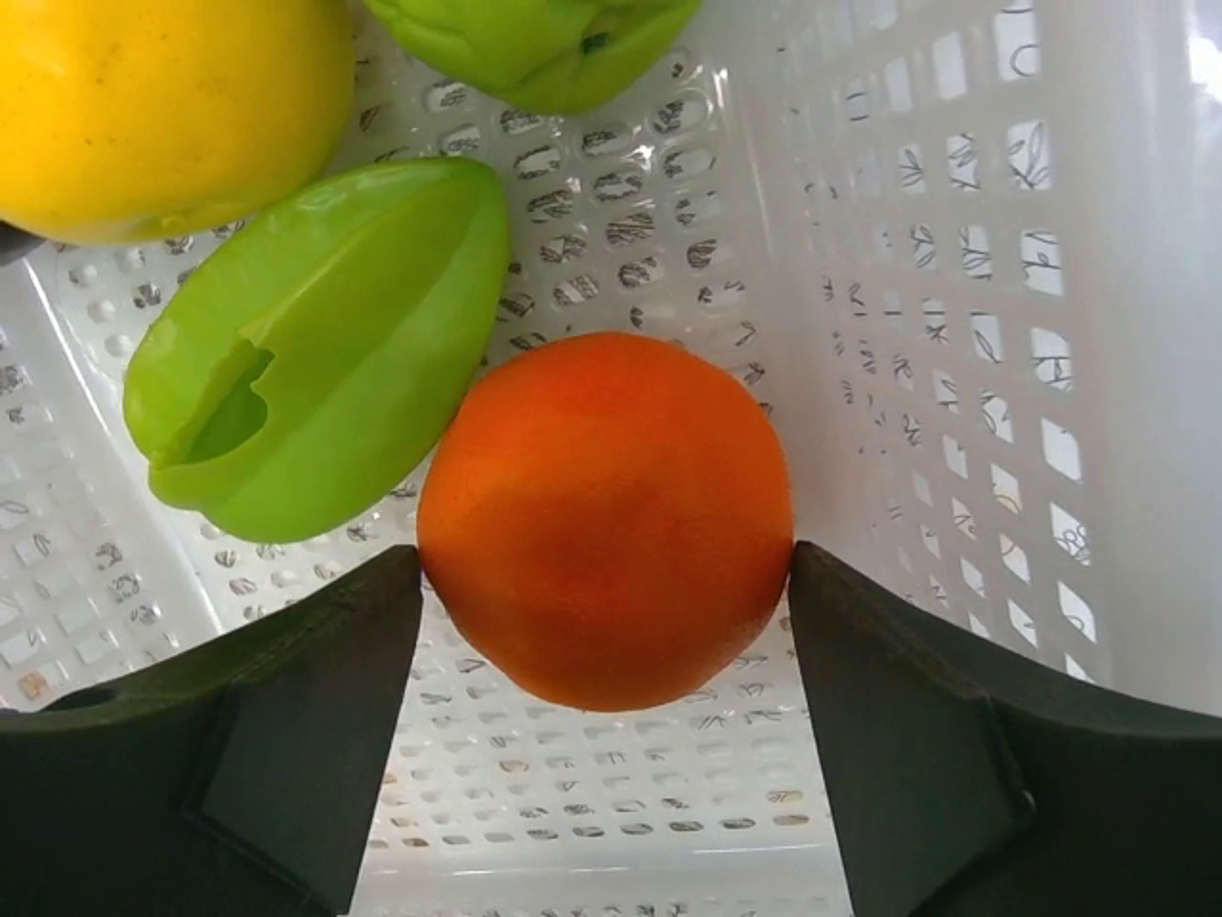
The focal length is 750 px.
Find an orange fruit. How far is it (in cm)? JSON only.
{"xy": [604, 520], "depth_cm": 12.6}
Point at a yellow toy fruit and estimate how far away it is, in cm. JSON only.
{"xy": [159, 119], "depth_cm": 10.6}
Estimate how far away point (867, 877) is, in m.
0.10
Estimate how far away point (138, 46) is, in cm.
10.0
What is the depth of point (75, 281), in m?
0.20
